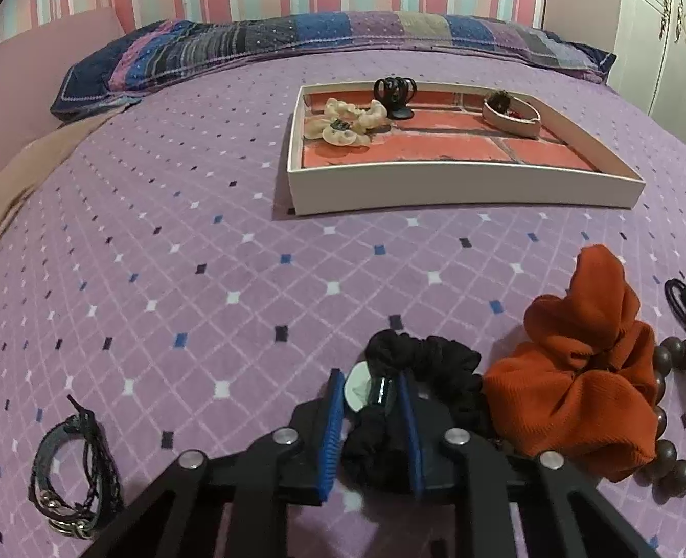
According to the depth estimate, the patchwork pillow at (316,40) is 758 mm from the camera.
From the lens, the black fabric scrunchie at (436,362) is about 110 mm away.
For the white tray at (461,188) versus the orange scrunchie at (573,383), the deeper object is the white tray.
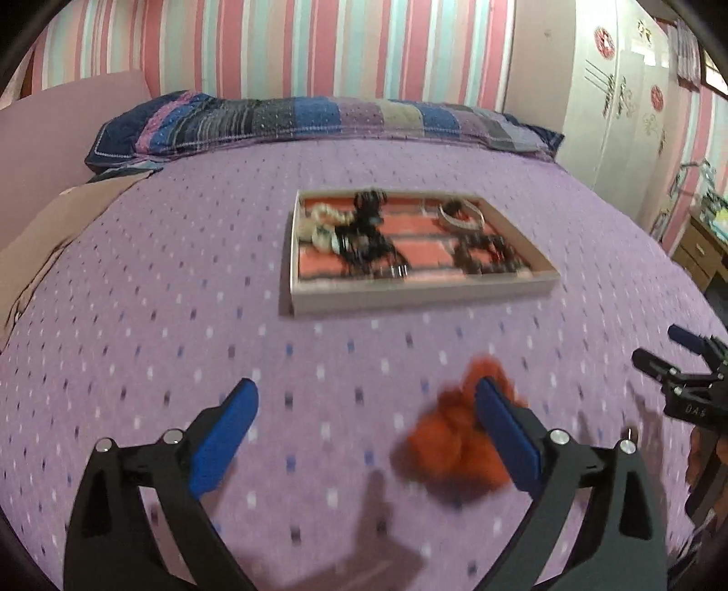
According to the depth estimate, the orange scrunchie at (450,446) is 145 mm from the camera.
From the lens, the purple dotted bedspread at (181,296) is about 275 mm away.
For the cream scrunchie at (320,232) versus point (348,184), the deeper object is point (348,184).
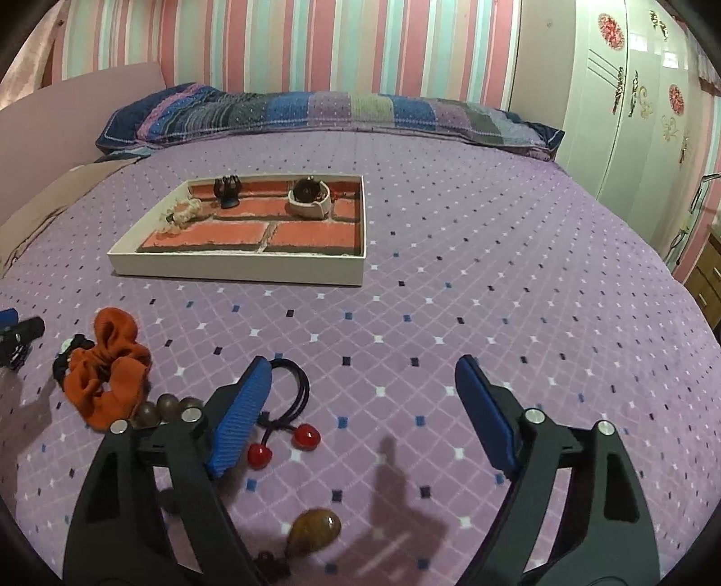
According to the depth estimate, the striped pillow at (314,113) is 901 mm from the camera.
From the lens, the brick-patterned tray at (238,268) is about 264 mm away.
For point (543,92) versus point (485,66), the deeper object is point (485,66).
